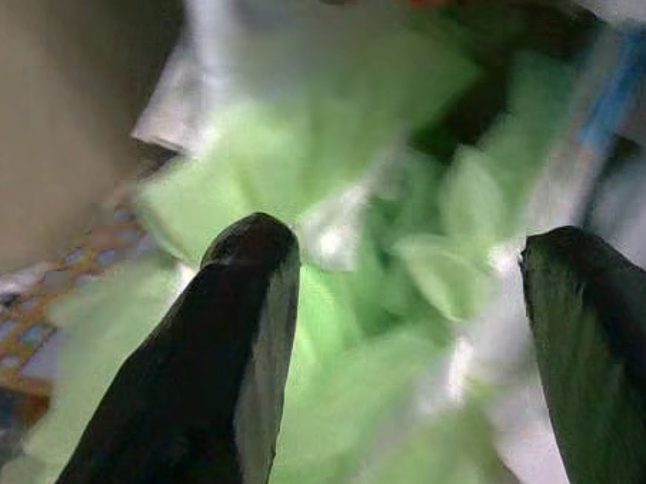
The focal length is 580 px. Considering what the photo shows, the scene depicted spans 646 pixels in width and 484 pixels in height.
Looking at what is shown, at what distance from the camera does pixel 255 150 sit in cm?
35.0

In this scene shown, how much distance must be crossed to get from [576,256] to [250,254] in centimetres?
4.6

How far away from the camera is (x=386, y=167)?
391mm

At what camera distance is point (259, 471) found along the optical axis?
0.073 m

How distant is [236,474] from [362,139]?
0.329m

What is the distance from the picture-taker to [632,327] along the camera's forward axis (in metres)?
0.065

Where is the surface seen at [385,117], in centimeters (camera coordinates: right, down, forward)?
(4.1, -8.2, 37.7)

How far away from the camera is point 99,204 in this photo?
0.830m

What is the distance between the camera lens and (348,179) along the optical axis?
0.387 meters

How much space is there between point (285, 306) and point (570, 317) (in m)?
0.041

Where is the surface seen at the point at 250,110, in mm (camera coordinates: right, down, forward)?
(-41, -76, 338)

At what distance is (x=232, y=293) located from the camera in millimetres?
73

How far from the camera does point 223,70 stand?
30.8 cm

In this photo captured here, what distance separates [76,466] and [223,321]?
2.0 cm

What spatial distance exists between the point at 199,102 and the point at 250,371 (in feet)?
0.896

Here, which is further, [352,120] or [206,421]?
[352,120]

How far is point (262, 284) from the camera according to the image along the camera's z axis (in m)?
0.075

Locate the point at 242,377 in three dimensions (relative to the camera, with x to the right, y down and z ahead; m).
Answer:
(-0.008, 0.014, 0.064)
